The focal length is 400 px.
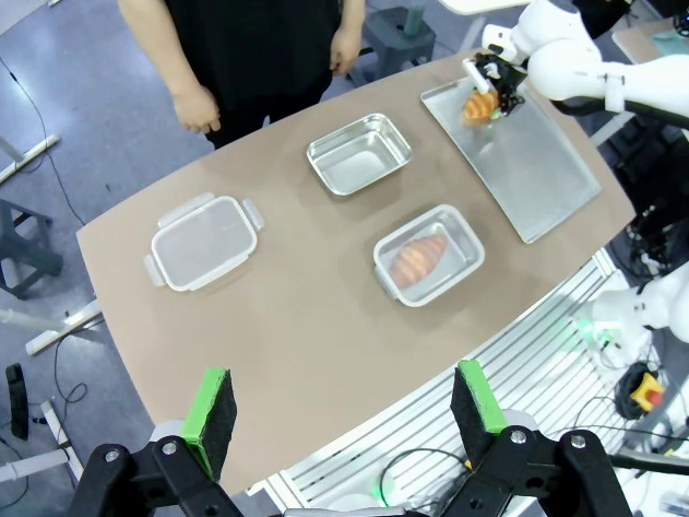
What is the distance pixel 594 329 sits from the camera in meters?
0.863

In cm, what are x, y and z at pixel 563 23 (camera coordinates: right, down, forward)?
(38.7, -41.6, 53.7)

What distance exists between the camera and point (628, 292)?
788 mm

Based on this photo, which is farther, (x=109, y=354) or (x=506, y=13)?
(x=506, y=13)

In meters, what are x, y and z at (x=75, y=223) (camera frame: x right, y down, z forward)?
(-1.279, -0.172, 1.584)

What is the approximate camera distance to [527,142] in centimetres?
84.9

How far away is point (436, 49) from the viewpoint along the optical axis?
2.031m

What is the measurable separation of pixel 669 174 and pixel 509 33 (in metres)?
1.768

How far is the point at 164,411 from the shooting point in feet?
2.043

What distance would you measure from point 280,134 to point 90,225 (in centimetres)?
43.9

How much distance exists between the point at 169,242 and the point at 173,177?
140 mm

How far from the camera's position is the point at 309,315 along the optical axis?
2.279 feet

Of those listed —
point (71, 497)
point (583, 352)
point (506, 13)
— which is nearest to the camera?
point (583, 352)

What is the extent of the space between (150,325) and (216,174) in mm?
319

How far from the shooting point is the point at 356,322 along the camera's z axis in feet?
2.296

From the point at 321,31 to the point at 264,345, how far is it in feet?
2.067

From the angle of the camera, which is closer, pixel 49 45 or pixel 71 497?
pixel 71 497

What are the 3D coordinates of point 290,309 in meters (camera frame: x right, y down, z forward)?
(-0.095, 0.091, 0.694)

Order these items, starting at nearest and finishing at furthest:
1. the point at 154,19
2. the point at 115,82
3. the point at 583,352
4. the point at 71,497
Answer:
the point at 154,19, the point at 583,352, the point at 71,497, the point at 115,82

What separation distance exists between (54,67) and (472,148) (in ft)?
8.175

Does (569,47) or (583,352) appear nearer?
(569,47)

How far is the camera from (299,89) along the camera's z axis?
85.2 centimetres

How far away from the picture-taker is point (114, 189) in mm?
1642
